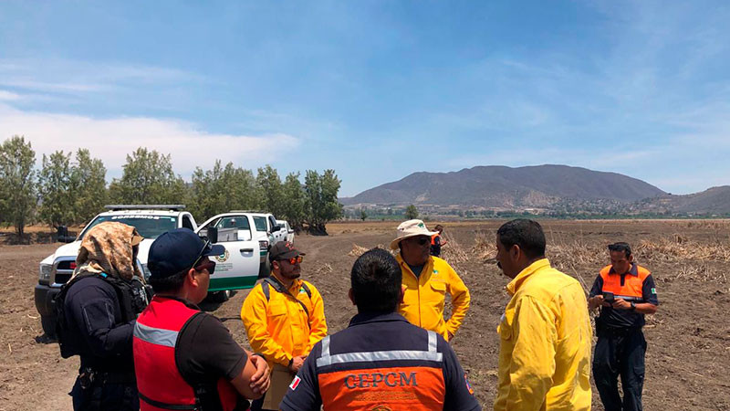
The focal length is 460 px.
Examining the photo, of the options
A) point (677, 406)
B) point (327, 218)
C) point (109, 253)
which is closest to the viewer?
point (109, 253)

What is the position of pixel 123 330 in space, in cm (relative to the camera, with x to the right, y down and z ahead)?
(-135, 70, 256)

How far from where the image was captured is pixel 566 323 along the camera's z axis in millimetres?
2238

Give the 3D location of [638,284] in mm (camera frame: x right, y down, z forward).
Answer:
(2930, 846, 4895)

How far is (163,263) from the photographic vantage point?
6.72 feet

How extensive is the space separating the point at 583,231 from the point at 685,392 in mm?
42998

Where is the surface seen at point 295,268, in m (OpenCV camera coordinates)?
(-0.58, 0.52, 3.77)

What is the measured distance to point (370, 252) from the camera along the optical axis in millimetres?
2205

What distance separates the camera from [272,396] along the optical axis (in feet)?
11.6

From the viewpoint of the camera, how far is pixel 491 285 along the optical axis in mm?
12656

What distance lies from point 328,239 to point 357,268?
35611 mm

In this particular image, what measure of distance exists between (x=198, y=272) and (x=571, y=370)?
1893 mm

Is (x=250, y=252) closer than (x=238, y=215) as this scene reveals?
Yes

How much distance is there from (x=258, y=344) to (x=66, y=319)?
50.6 inches

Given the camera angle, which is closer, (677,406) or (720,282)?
(677,406)

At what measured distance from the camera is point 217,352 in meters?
1.89

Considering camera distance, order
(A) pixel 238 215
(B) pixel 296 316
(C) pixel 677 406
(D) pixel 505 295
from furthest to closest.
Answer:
(A) pixel 238 215
(D) pixel 505 295
(C) pixel 677 406
(B) pixel 296 316

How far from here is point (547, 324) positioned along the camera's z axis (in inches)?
85.4

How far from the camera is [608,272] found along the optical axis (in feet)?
16.8

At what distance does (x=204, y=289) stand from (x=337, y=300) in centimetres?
916

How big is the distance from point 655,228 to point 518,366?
2355 inches

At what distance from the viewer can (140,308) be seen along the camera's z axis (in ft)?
9.50

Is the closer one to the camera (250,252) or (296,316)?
(296,316)
